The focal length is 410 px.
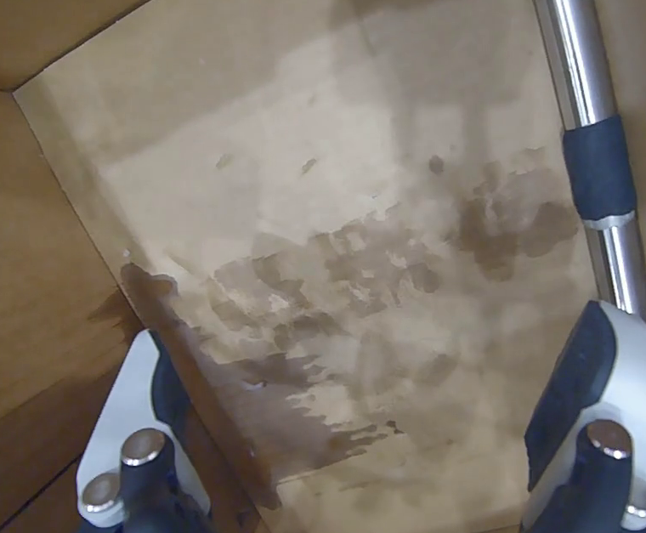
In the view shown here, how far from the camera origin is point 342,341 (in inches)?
7.47

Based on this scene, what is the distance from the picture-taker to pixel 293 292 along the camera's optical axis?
0.19 meters

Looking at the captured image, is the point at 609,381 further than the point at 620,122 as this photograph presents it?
No

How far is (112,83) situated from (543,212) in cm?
18.3

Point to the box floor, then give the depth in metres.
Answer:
[327, 179], 0.171 metres

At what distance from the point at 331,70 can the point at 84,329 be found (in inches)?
5.76

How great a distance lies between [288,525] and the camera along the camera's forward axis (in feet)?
0.76

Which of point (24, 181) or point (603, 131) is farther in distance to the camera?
point (24, 181)

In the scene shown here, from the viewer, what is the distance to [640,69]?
0.355 feet

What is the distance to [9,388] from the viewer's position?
0.15 meters

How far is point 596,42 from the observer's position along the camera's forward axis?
124mm

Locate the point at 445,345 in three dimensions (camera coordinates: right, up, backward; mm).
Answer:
(54, -38, -179)

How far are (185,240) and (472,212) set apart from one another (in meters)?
0.12

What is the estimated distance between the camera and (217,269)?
0.19m

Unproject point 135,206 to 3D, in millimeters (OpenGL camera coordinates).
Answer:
(-82, 24, -195)

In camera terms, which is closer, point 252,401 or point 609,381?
point 609,381

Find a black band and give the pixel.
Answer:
(600, 170)

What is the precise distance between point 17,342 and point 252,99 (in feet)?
0.41

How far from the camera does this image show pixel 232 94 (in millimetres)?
171
